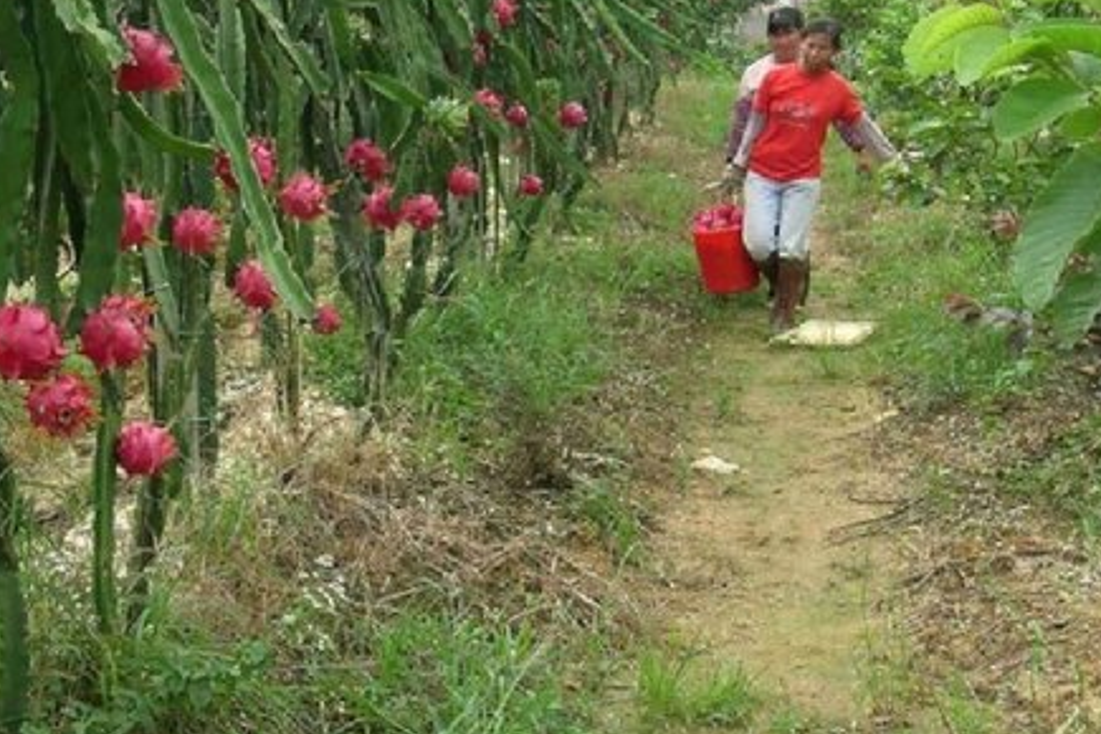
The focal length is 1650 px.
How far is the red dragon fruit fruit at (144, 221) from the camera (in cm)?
201.6
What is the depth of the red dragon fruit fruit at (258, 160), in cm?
283.8
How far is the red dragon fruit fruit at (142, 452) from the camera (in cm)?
228.9
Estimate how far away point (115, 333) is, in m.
1.938
